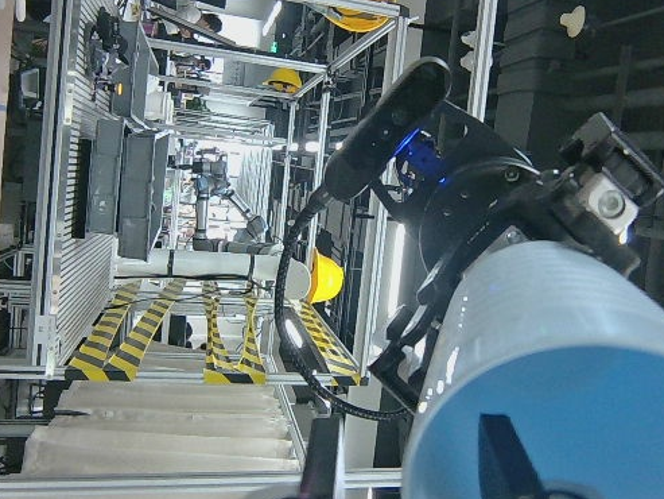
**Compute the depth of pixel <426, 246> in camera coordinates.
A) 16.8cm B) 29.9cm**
B) 29.9cm

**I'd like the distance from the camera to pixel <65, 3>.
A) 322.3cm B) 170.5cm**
B) 170.5cm

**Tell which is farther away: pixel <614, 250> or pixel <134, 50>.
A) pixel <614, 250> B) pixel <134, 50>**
B) pixel <134, 50>

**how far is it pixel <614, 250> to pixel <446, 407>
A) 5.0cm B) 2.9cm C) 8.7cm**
C) 8.7cm

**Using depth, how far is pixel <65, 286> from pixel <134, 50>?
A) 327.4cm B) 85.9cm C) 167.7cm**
B) 85.9cm

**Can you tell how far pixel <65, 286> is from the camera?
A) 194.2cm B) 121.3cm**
A) 194.2cm

